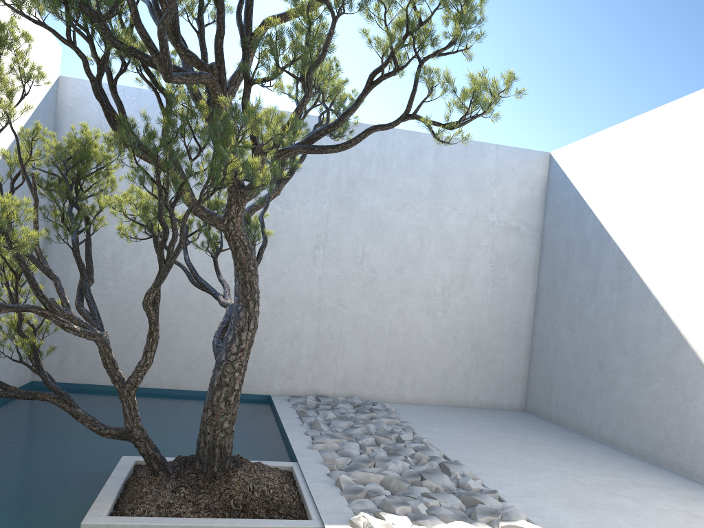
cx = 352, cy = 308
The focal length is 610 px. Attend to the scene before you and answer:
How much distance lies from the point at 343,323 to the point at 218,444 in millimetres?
3256

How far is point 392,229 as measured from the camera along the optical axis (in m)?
6.12

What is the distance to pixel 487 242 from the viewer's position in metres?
6.33

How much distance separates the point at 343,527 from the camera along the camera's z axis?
2671 mm

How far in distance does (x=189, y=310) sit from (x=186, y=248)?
238cm

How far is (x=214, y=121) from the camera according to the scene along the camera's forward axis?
2168 mm

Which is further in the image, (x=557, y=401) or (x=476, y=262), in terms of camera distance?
(x=476, y=262)

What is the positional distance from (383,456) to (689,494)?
1897mm

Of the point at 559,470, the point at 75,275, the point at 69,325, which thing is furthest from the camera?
the point at 75,275

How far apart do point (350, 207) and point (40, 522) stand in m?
4.17

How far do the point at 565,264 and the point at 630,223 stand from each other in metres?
0.97

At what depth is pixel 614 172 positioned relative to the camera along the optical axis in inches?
209

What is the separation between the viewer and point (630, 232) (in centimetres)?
504

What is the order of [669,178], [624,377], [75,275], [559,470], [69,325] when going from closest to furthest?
[69,325] < [559,470] < [669,178] < [624,377] < [75,275]

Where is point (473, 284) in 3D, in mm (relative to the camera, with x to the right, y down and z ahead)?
(1260, -248, 6316)

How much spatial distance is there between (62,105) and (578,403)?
212 inches

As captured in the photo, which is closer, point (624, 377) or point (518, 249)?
point (624, 377)

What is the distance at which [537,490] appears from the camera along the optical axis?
3530 mm

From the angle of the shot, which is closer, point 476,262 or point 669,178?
point 669,178

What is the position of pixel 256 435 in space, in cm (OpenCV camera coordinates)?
(-69, 93, 443)

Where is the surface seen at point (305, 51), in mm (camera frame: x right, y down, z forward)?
(-158, -872, 2070)

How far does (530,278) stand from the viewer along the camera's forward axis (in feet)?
21.1

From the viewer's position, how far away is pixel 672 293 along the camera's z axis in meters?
4.49
